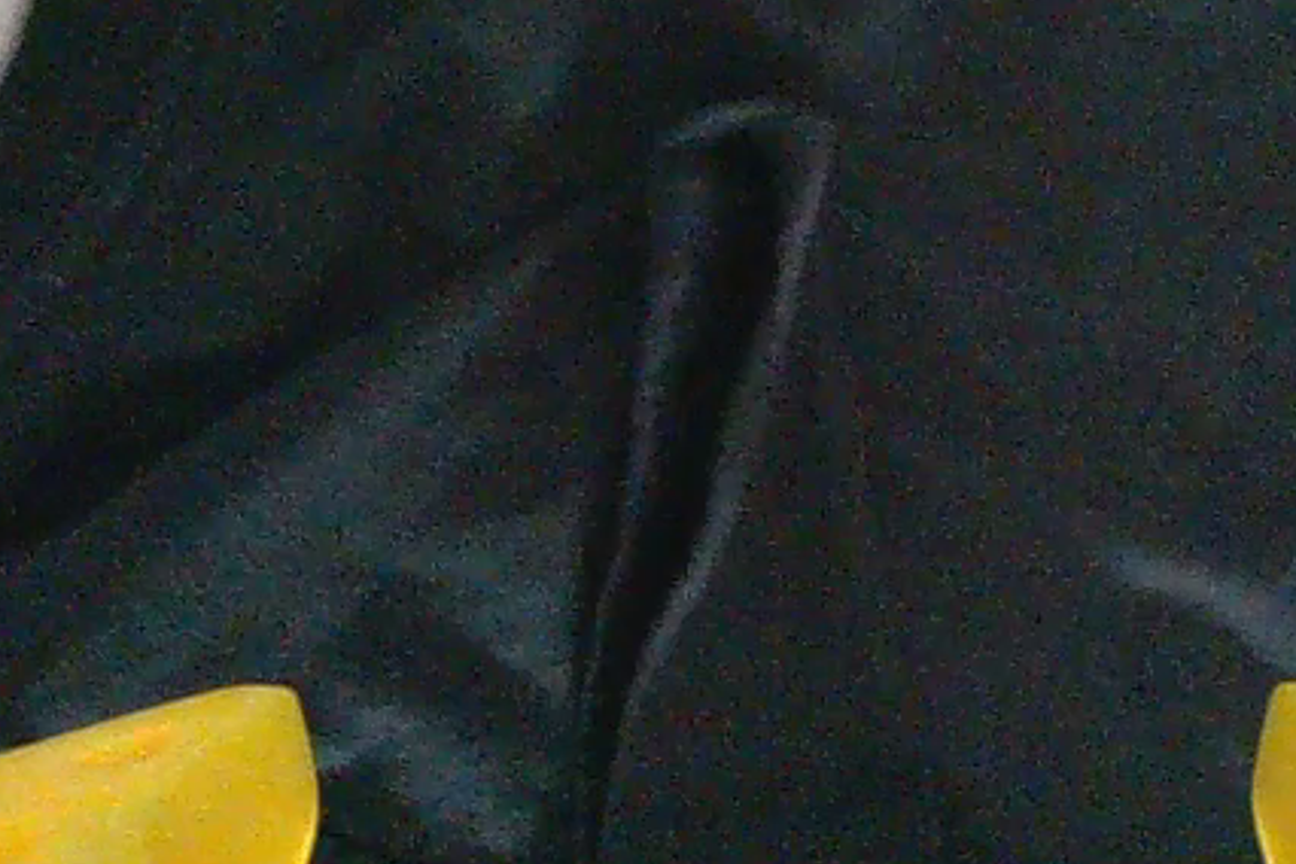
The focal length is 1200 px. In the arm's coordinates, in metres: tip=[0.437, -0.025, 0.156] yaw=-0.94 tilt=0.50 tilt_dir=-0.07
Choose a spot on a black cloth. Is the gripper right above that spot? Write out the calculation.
Black cloth: at (780, 205)
Spot straight below the gripper: (537, 445)
Offset right in the image ≈ 0.046 m
Offset up in the image ≈ 0.042 m
Image right, in the arm's axes = (cos(yaw), sin(yaw)) = (cos(-0.94), sin(-0.94)) = (0.590, -0.808)
Image up, in the arm's axes = (-sin(yaw), cos(yaw)) = (0.808, 0.590)
Move = offset right × image right + offset up × image up = 0.046 × (0.590, -0.808) + 0.042 × (0.808, 0.590) = (0.061, -0.012) m
Target = tip + move = (0.437, -0.025) + (0.061, -0.012) = (0.498, -0.037) m
Distance to move = √(0.061² + (-0.012)²) = 0.062 m
Lined up (within 0.02 m)? 0.062 ≥ 0.02, so no
